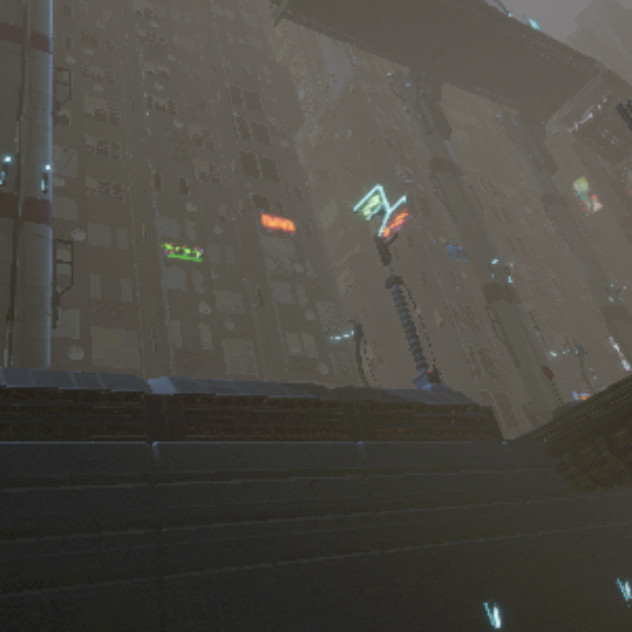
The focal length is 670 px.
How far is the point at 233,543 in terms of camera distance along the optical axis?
15609mm

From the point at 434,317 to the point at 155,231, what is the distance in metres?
18.6

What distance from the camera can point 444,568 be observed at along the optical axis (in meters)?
18.5

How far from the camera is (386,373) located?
43.0 metres

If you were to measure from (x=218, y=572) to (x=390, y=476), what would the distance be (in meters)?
5.86

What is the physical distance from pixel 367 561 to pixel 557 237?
156 feet

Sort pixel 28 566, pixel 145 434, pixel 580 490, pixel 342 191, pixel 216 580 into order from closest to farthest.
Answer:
pixel 28 566
pixel 216 580
pixel 145 434
pixel 580 490
pixel 342 191

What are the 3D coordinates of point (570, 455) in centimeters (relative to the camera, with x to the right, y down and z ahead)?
(820, 434, 2265)

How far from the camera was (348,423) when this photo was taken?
19.8 metres

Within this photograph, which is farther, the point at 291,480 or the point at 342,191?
the point at 342,191

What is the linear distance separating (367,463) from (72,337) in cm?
1415

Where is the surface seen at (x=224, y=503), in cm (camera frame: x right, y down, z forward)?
(-210, 417, 1596)

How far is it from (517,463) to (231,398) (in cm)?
997

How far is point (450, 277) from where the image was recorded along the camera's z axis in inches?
1716

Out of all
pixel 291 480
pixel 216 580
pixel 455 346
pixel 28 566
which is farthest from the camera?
pixel 455 346

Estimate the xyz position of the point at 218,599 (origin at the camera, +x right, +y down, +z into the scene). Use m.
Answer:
(-2.05, 5.79, 14.82)

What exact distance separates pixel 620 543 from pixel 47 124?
24.8 meters

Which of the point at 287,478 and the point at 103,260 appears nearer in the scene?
the point at 287,478

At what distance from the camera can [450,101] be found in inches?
2441

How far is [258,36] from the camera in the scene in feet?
163

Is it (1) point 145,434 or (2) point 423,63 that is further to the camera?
(2) point 423,63

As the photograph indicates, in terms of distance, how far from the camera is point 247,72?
43.8 m

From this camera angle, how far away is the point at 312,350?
34.0 meters
